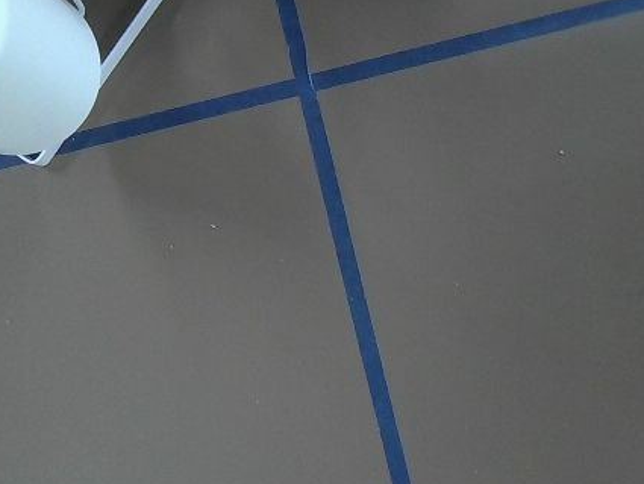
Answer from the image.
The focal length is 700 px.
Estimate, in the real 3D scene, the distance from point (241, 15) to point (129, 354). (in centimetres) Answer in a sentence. Measured in 3D, the distance from point (241, 15) to point (129, 354) is 20 centimetres.
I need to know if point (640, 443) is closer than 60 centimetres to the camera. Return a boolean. true
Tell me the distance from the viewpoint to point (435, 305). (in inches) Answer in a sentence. Looking through the camera, point (435, 305) is about 15 inches away.
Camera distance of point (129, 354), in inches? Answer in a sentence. The estimated depth of point (129, 354) from the camera is 15 inches.
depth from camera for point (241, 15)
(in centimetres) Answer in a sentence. Measured from the camera, point (241, 15) is 39 centimetres away.
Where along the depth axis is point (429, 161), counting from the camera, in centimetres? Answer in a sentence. Along the camera's viewing axis, point (429, 161) is 39 centimetres out.
